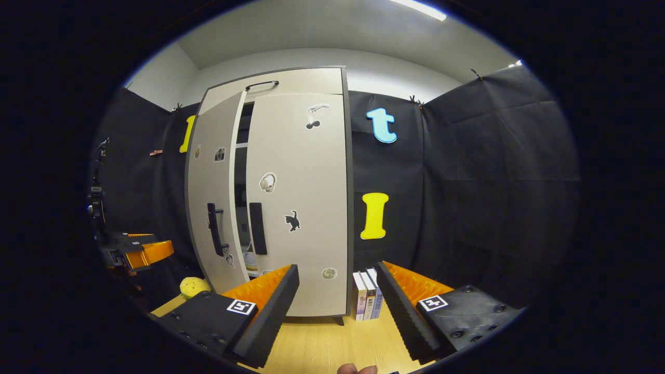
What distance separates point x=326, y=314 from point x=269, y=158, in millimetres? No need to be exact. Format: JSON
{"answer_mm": 592}
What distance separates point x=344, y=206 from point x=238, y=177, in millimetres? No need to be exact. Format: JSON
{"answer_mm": 561}
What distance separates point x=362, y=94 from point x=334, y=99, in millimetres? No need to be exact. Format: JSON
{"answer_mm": 757}
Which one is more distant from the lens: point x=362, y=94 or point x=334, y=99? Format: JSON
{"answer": "point x=362, y=94"}
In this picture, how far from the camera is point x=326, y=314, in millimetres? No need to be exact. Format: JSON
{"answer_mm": 421}
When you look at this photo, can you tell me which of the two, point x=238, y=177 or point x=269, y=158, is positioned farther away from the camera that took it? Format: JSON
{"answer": "point x=238, y=177"}
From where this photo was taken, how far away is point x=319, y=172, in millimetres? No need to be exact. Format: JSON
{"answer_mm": 409}
